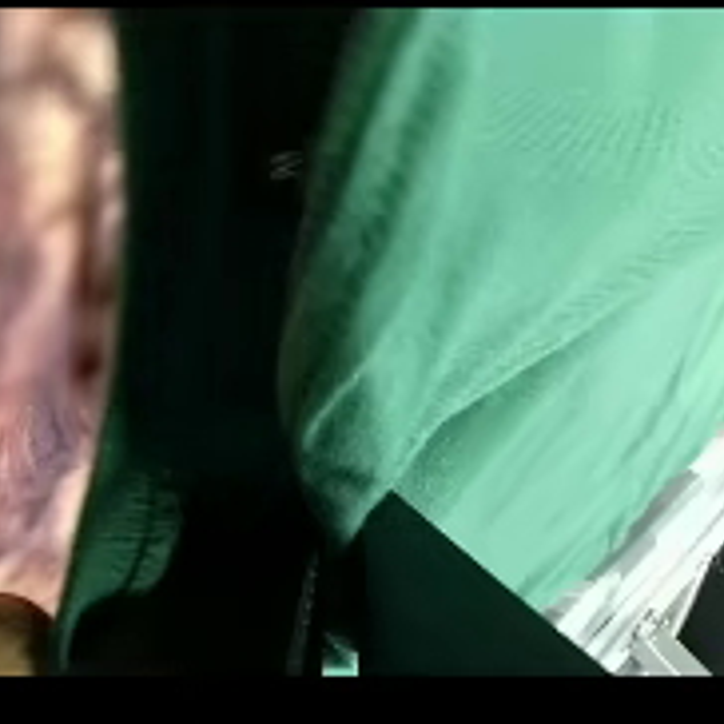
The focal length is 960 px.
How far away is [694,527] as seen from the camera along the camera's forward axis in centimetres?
71.3

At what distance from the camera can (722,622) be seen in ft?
2.46

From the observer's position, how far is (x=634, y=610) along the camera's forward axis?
0.66 metres

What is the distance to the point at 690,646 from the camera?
2.560 feet

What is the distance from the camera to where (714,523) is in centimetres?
74.0

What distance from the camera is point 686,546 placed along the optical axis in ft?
2.31

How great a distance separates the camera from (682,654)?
0.63 meters

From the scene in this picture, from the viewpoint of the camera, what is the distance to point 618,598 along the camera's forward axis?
2.045 ft
